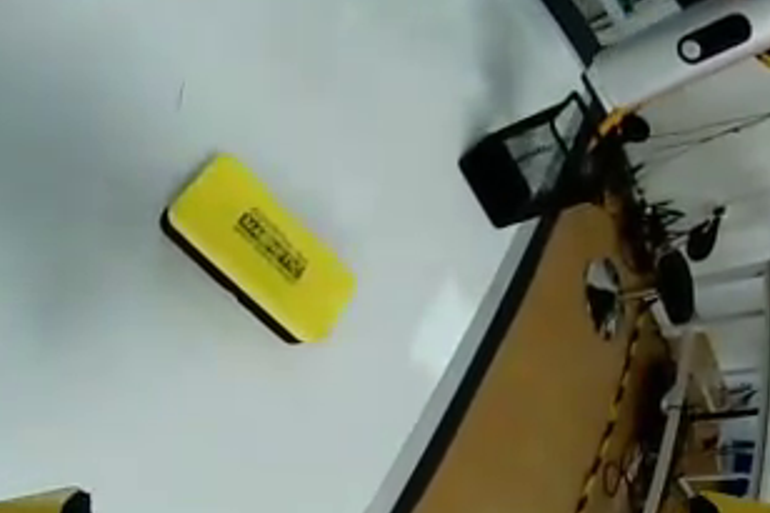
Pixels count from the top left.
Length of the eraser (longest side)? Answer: 113 millimeters
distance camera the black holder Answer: 395 millimeters
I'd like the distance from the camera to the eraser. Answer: 271 millimeters
